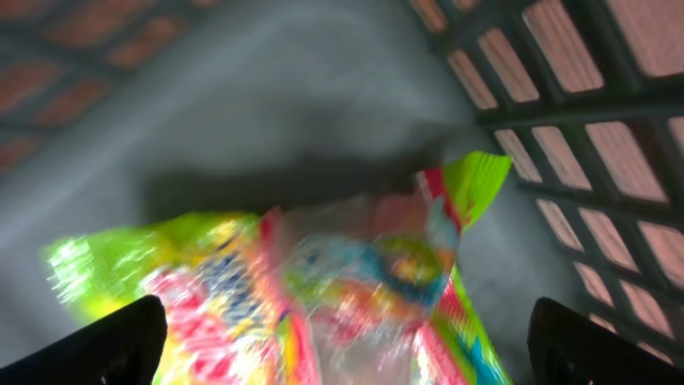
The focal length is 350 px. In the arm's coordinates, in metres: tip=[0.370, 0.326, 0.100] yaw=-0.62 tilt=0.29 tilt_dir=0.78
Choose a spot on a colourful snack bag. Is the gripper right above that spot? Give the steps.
Colourful snack bag: pixel (320, 279)
Where the gripper would land: (335, 261)
Gap right in the image ≈ -0.006 m
Gap up in the image ≈ -0.008 m
Image right, in the arm's axes = (cos(yaw), sin(yaw)) = (cos(-0.62), sin(-0.62)) = (0.814, -0.581)
Image up, in the arm's axes = (-sin(yaw), cos(yaw)) = (0.581, 0.814)
Move = gap right · image right + gap up · image up = -0.006 · (0.814, -0.581) + (-0.008) · (0.581, 0.814) = (-0.010, -0.003) m
Target = tip + move = (0.370, 0.326) + (-0.010, -0.003) = (0.360, 0.323) m
Length of the move = √((-0.010)² + (-0.003)²) = 0.010 m
Lined up (within 0.02 m)? 0.010 < 0.02, so yes
